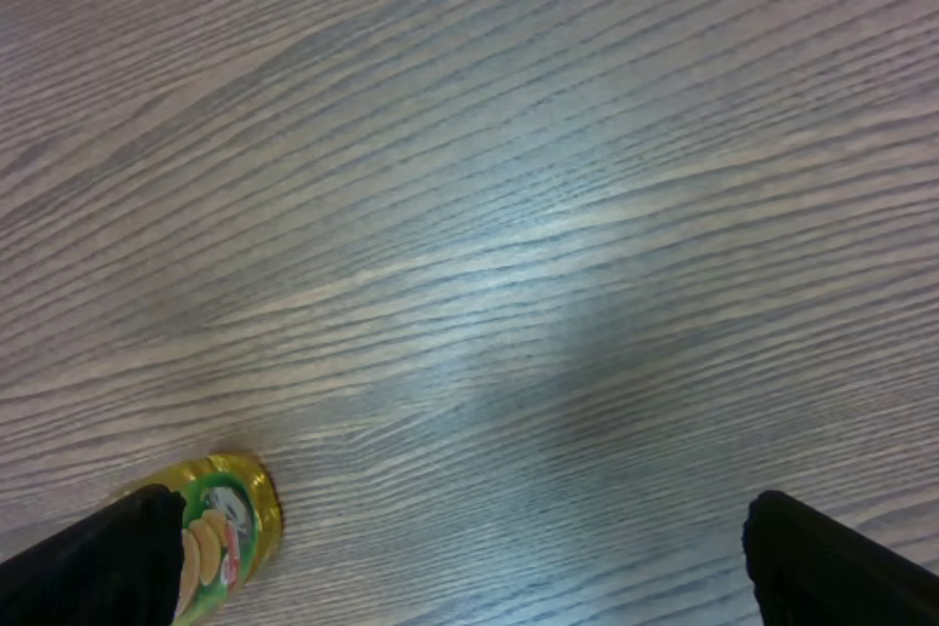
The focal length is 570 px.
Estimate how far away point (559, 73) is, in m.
0.258
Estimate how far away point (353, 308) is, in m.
0.273
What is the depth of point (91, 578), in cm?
7.3
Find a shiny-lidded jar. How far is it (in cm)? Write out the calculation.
Location: (221, 480)
Edges: (198, 459), (233, 590)
Span in pixels = √((233 − 198)² + (590 − 459)²) = 136 px
True span ≈ 6.3 cm
Distance from the camera = focal length × true span ÷ span in pixels = 570 × 6.3 ÷ 136 = 26.4 cm
